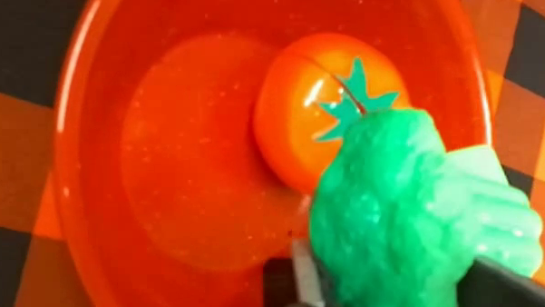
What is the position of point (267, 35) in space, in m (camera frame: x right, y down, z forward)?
(-0.002, -0.045, 0.260)

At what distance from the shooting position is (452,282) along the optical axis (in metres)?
0.152

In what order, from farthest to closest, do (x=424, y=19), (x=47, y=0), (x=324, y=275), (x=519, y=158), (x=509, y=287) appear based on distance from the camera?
(x=519, y=158) → (x=424, y=19) → (x=47, y=0) → (x=324, y=275) → (x=509, y=287)

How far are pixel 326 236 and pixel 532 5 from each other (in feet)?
0.774

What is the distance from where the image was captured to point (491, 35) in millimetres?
333

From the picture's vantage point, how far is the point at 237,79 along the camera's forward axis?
0.843 ft

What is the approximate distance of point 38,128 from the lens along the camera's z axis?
22.2 cm

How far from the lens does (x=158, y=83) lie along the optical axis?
9.45 inches

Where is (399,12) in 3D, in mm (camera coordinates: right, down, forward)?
(46, -51, 247)

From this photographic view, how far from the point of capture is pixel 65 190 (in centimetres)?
16.7

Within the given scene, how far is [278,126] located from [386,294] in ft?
0.292

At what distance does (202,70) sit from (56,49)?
2.06 inches

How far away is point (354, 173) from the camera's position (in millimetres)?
168

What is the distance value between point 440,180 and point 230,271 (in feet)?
0.395

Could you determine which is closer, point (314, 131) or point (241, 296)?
point (314, 131)

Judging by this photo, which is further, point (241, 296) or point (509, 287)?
point (241, 296)

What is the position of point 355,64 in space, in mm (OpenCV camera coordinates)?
(28, -30, 230)

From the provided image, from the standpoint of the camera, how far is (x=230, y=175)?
258 millimetres

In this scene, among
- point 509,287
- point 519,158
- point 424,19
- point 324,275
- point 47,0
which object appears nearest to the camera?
point 509,287

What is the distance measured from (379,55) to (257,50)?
0.048 meters

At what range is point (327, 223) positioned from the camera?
0.169 metres

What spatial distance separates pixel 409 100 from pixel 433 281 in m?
0.124

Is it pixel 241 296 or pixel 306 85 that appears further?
pixel 241 296
